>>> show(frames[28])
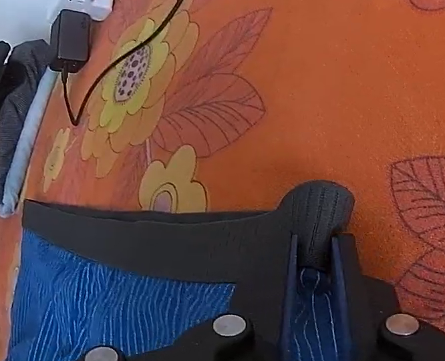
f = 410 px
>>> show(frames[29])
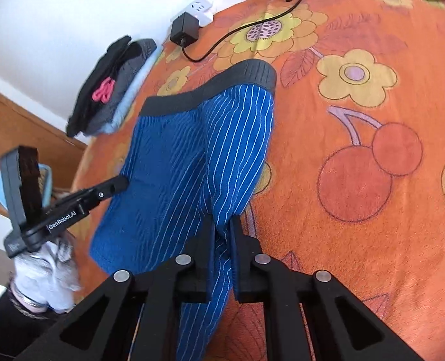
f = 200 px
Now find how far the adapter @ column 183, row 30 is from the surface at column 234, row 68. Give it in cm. ~22.2 cm
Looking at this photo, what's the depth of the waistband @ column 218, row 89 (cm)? ~15.9 cm
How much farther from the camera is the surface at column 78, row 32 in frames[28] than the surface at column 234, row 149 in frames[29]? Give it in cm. 32.4 cm
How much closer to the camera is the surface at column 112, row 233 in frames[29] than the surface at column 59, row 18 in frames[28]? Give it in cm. 23.9 cm
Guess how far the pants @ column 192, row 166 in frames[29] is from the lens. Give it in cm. ~15.8 cm
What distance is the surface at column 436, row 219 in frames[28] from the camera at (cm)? ~11.5 cm
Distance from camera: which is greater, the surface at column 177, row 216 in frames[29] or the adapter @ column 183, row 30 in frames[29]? The adapter @ column 183, row 30 in frames[29]
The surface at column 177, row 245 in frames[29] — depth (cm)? ~14.1 cm
